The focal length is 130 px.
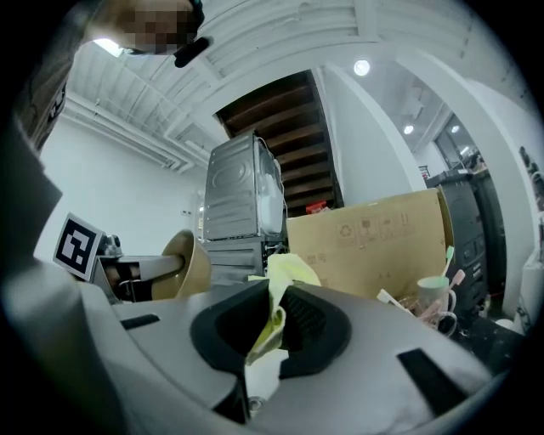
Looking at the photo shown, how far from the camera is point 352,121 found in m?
0.82

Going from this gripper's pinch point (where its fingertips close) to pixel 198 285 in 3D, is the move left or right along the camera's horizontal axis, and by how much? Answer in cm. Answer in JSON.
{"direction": "left", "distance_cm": 7.5}

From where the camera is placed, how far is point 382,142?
1.792 ft

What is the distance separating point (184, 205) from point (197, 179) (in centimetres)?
65.4

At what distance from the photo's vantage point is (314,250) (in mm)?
349

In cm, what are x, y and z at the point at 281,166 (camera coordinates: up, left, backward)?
(70.4, -12.7, -180.5)

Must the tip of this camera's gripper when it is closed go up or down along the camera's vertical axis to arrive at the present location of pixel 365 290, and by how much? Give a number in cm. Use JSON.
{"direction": "down", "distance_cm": 15.6}

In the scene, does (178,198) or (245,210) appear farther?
(178,198)

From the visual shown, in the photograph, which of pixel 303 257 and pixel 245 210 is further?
pixel 245 210

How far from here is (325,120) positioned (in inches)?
50.16

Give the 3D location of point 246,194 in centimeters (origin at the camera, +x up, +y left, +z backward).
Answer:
(13.2, 17.0, -79.2)

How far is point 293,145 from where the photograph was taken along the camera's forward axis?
159.9 cm

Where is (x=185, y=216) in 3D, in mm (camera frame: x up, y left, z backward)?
(-23, 1621, -2113)

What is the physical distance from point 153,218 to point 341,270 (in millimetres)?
2407

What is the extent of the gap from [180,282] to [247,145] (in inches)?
37.12

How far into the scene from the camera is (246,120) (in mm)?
1425

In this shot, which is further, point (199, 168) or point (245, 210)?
point (199, 168)

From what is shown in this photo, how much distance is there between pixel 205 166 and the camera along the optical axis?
208.5 centimetres

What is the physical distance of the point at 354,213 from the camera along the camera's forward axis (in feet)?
1.05

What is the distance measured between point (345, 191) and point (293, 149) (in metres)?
0.97

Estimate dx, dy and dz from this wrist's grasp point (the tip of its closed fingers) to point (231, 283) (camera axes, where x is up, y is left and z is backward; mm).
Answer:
(-368, 248, -607)

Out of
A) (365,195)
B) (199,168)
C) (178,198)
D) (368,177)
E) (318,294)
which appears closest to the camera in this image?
(318,294)

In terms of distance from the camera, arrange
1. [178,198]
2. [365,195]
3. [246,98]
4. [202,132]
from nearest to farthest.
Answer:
[365,195], [246,98], [202,132], [178,198]

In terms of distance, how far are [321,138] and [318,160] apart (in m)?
0.31

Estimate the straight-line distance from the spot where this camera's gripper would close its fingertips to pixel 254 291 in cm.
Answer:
2.5

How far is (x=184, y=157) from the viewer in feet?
5.75

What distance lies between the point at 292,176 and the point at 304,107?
94.1 centimetres
